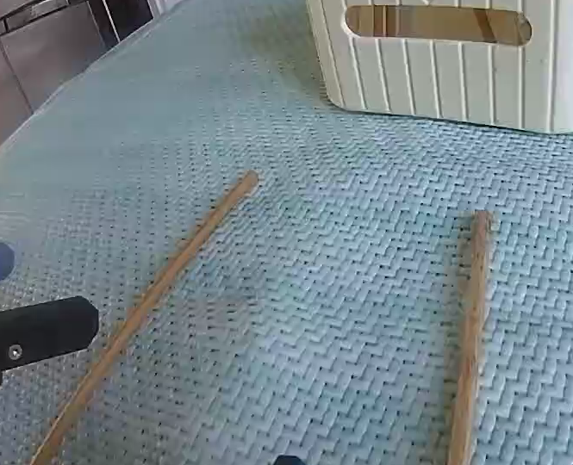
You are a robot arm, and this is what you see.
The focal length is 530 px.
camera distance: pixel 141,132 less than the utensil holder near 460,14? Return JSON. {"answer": false}
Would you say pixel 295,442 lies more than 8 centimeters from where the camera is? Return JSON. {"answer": true}
